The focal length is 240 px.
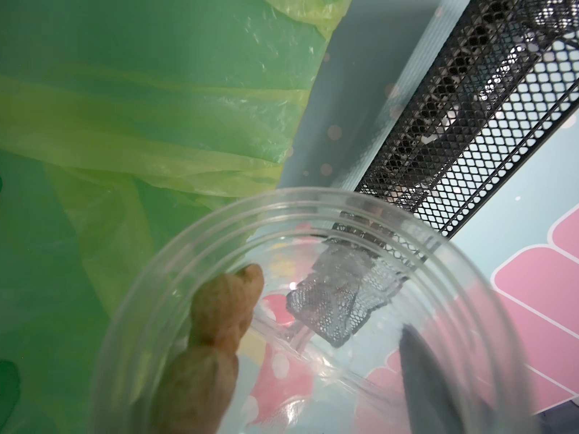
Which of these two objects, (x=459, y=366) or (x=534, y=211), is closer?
(x=459, y=366)

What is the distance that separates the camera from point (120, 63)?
0.389 ft

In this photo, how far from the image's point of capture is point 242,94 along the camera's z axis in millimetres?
134

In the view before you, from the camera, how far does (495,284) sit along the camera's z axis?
419 millimetres

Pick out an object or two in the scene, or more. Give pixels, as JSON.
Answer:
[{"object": "held jar", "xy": [317, 233]}]

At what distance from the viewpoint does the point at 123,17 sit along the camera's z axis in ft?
0.366

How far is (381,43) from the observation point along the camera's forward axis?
30.6cm

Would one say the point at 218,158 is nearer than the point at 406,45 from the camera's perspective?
Yes

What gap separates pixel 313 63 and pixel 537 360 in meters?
0.693

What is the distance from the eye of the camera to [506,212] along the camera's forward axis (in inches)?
13.97

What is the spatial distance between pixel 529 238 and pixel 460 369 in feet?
1.219

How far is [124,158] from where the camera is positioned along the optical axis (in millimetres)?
131

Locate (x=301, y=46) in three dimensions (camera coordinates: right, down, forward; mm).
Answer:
(6, -82, 123)

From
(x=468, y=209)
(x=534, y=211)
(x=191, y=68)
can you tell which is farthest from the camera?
(x=534, y=211)

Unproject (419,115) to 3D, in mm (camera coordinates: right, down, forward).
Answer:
(97, -70, 174)

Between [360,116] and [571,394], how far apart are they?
0.694 m

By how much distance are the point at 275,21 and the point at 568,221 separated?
48.1 cm

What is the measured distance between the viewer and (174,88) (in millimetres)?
127
